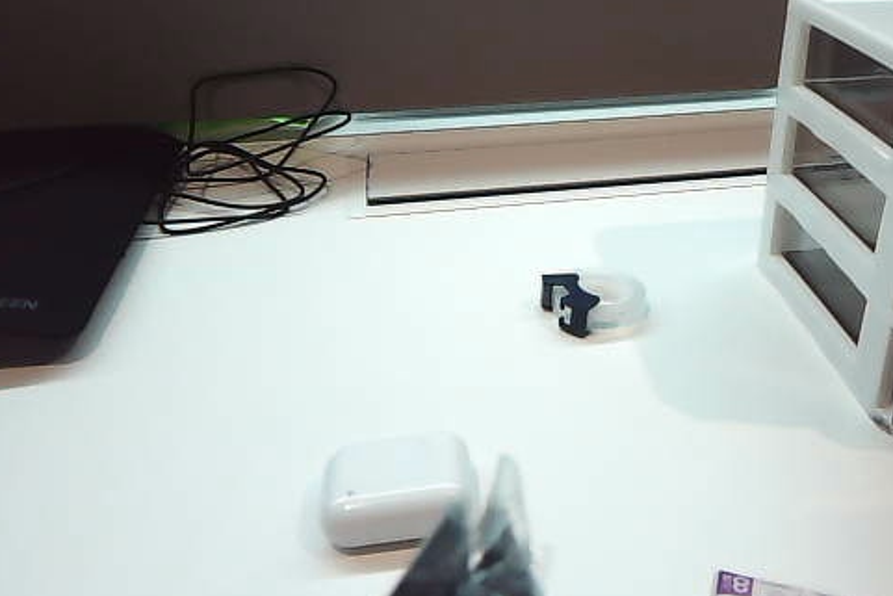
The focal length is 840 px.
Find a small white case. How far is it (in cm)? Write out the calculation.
Position in the image: (394, 487)
Edges: (319, 501), (476, 484)
Size in pixels = sqrt((476 - 319)^2 + (501 - 484)^2) = 158 px
Real size ≈ 5.5 cm
Depth = focal length * real size / size in pixels = 840 * 5.5 / 158 = 29.2 cm
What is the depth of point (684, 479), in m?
0.33
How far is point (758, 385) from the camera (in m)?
0.39
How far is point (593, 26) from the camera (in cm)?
66.0
